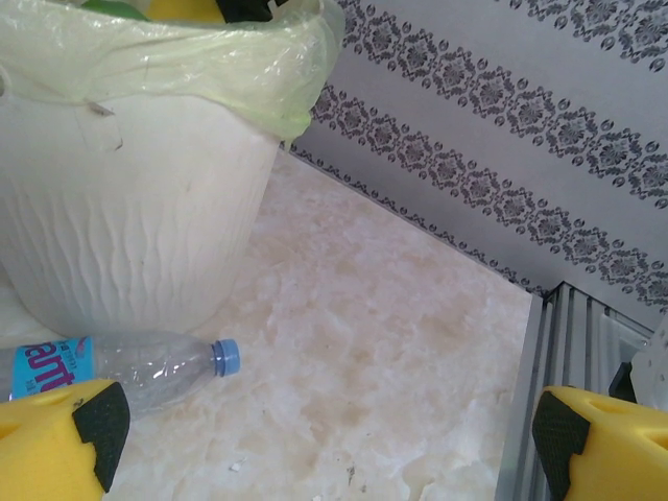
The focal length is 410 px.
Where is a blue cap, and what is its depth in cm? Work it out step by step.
Location: (225, 350)
Edges: (225, 339), (229, 374)
Size in pixels = sqrt((229 - 225)^2 + (374 - 339)^2) = 35 px
Real size: about 3.1 cm
Depth = focal length * real size / size in pixels = 410 * 3.1 / 35 = 36.3 cm
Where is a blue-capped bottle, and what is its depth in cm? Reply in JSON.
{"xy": [161, 367], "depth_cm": 36.4}
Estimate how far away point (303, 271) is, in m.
0.514
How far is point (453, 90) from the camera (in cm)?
59.0
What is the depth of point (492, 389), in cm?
46.9
